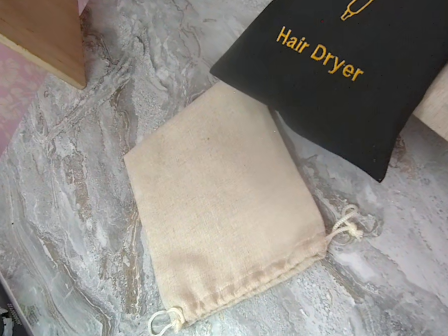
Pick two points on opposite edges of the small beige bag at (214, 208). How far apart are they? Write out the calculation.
Actual size ≈ 24.4 cm
Edge pixels: (164, 124), (264, 290)
Apparent size = √((264 - 164)² + (290 - 124)²) = 194 px
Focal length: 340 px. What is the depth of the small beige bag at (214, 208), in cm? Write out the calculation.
Distance from the camera = focal length × actual size / apparent size = 340 × 24.4 / 194 = 42.8 cm
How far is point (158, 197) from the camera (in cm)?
43.8
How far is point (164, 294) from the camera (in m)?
0.410
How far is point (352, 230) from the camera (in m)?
0.323
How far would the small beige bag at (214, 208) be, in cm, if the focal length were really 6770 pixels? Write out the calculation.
Distance from the camera = focal length × actual size / apparent size = 6770 × 24.4 / 194 = 851.5 cm
